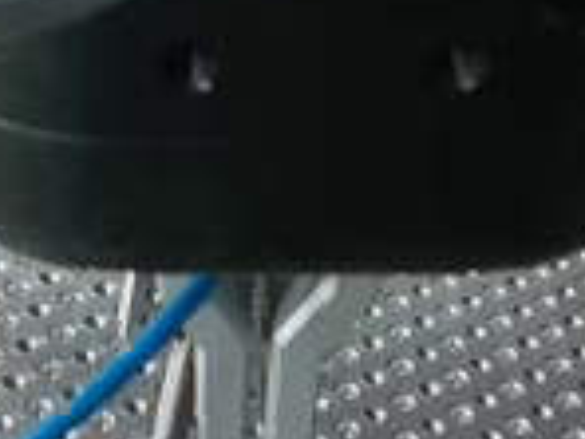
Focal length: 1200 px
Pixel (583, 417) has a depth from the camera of 43 cm.
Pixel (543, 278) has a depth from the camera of 51 cm.
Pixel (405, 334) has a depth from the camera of 45 cm.
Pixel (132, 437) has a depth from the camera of 37 cm.
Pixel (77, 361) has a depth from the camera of 40 cm.
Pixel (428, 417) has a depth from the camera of 41 cm.
